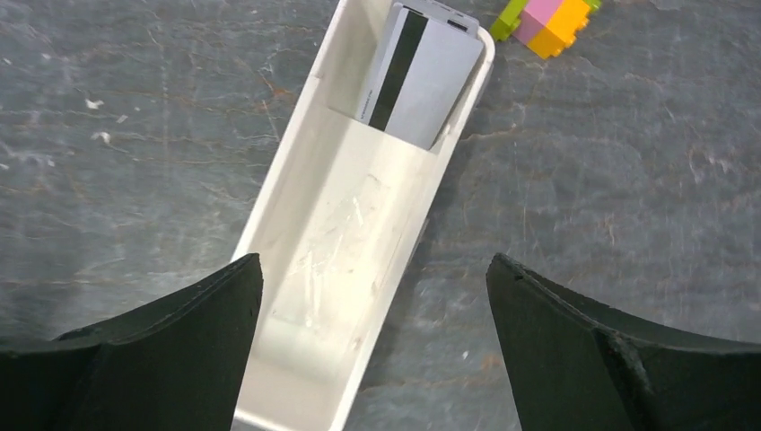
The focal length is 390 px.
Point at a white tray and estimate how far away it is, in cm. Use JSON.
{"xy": [336, 220], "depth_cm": 28.6}
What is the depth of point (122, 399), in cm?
6.8
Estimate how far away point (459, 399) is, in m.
0.30
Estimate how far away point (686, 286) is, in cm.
30.9
